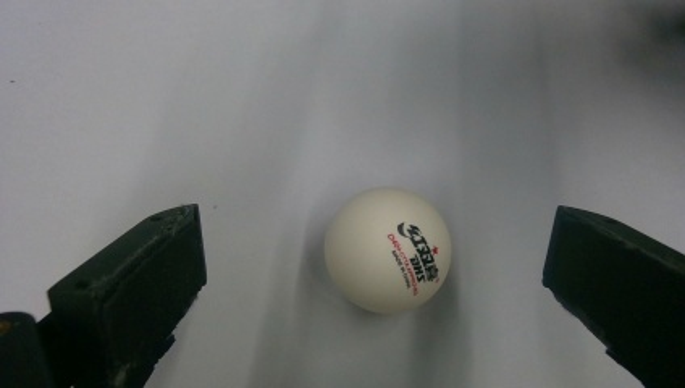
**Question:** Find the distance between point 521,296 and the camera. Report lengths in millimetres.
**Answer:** 126 mm

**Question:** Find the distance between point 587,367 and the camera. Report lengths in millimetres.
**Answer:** 116 mm

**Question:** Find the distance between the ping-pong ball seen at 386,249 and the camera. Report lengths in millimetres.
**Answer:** 92 mm

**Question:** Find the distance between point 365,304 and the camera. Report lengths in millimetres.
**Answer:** 100 mm

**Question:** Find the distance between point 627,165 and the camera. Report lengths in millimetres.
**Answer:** 148 mm

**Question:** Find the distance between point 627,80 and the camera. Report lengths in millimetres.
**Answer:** 167 mm

